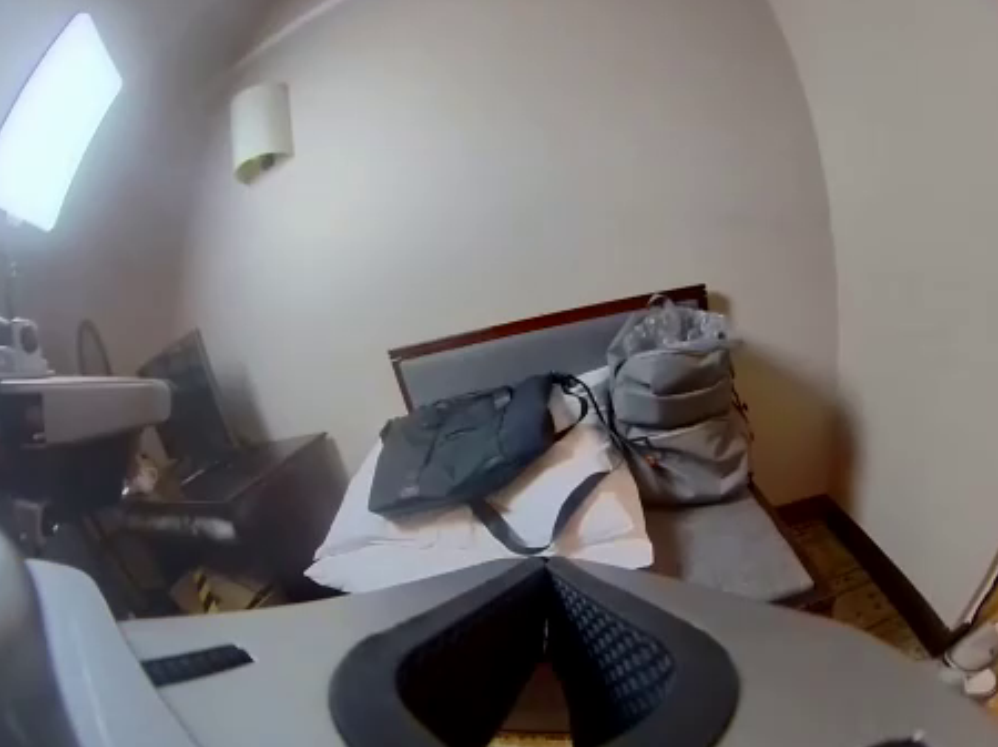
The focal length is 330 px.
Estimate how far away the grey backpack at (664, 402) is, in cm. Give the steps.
Real size ≈ 25.4 cm
Edges: (609, 414), (733, 389)
Size in the image = √((733 − 609)² + (414 − 389)²) = 126 px
Distance = focal length × real size / size in the image = 330 × 25.4 / 126 = 66.5 cm
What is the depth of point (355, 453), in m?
1.10
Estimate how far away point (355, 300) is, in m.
0.92
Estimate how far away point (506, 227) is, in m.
0.82
